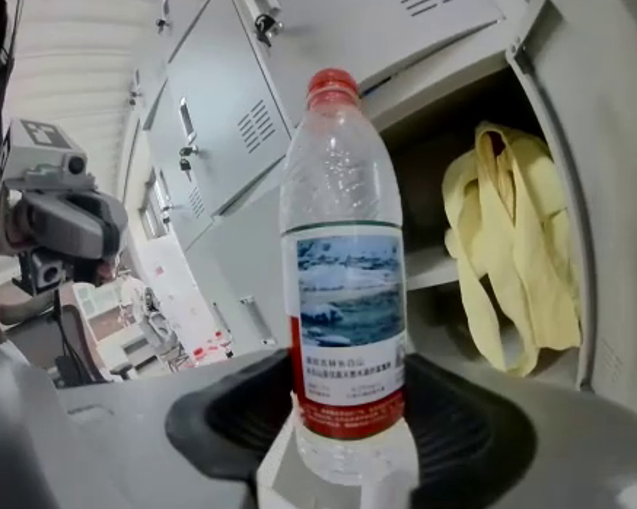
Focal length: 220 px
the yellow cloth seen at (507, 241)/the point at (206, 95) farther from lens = point at (206, 95)
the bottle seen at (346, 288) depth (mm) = 84
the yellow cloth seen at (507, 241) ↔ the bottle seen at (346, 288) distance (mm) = 261
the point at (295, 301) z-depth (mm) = 94
